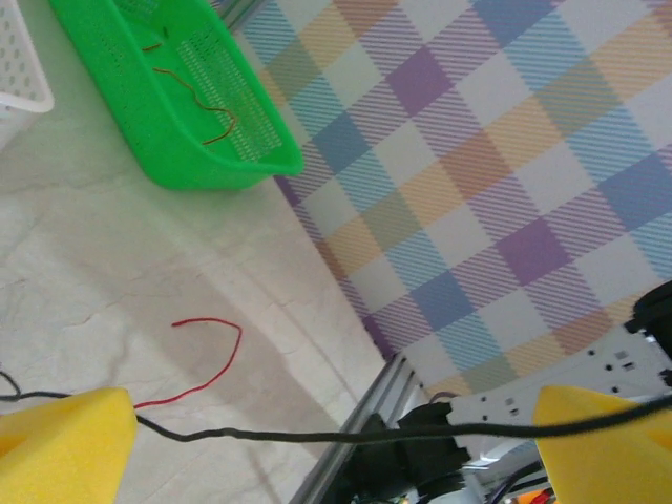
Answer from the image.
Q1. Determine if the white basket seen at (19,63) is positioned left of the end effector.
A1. Yes

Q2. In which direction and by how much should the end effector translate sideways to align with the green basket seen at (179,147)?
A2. 15.7 cm to the left

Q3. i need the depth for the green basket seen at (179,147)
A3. Around 42.8 cm

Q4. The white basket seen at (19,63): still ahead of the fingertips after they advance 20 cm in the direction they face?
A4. Yes

